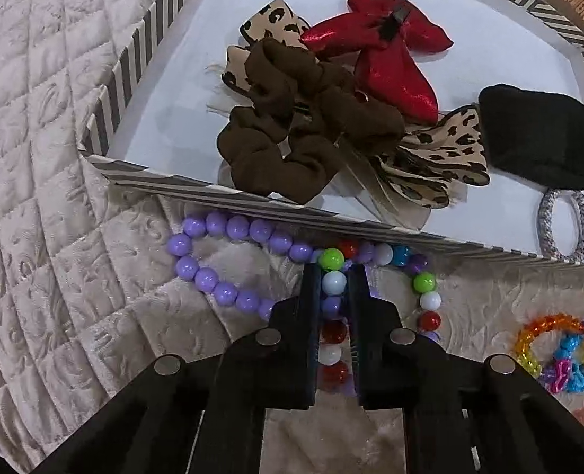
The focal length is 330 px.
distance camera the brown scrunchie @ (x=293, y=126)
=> Maybe 10.5 centimeters.
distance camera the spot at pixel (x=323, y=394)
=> Maybe 12.6 centimeters.
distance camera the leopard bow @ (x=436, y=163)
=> Maybe 13.2 centimeters.
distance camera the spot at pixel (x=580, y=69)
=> Maybe 18.7 centimeters.
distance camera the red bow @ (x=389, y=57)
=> Maybe 11.4 centimeters.
